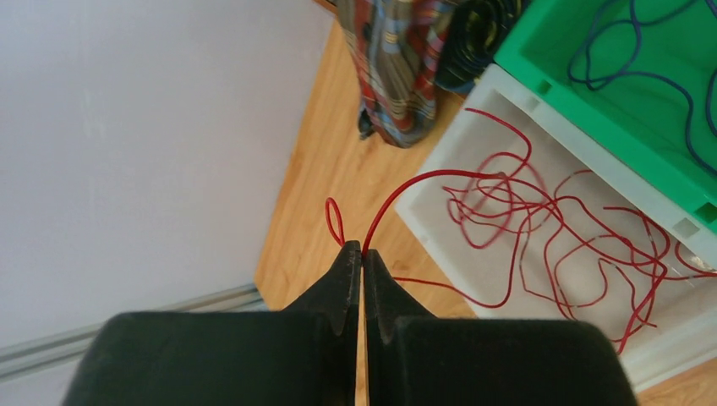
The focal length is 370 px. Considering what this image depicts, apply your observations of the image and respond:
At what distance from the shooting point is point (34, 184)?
0.355 metres

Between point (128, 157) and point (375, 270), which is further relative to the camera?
point (128, 157)

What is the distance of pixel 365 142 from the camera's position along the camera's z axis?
405 millimetres

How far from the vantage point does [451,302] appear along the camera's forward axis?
343 mm

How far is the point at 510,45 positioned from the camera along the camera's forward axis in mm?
195

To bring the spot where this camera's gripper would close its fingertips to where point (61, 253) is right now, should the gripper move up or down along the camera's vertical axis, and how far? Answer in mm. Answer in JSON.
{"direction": "down", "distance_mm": 35}

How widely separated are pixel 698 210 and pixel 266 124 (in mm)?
427

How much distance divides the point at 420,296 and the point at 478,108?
0.214 metres

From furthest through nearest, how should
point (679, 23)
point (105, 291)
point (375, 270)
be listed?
point (105, 291), point (679, 23), point (375, 270)

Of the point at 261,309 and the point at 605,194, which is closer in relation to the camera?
the point at 605,194

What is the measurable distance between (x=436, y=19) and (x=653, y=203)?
5.58 inches

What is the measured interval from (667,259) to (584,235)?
0.151 ft

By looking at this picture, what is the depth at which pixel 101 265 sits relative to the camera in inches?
18.11

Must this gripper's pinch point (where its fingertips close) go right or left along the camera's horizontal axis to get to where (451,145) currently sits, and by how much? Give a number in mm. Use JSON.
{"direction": "right", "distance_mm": 56}

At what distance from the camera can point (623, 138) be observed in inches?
6.39

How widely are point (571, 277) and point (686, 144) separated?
0.106m

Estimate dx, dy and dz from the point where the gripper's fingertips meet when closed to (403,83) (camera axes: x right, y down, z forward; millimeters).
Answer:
(25, -97, 83)

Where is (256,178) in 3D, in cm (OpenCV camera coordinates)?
(-15.3, -4.1, 51.6)

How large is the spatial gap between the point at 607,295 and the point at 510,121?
13.3 centimetres

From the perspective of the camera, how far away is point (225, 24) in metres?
0.361

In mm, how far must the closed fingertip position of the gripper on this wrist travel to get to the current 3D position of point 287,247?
430

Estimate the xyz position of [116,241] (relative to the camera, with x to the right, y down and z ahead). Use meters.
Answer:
(-0.310, 0.043, 0.450)

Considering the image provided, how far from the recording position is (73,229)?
0.407 meters

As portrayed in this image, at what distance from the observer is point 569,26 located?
0.201 m

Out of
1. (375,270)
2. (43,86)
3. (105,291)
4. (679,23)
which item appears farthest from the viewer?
(105,291)

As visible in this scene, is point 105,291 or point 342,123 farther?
point 105,291

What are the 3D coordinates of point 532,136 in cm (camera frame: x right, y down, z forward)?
(12.3, -5.2, 26.7)
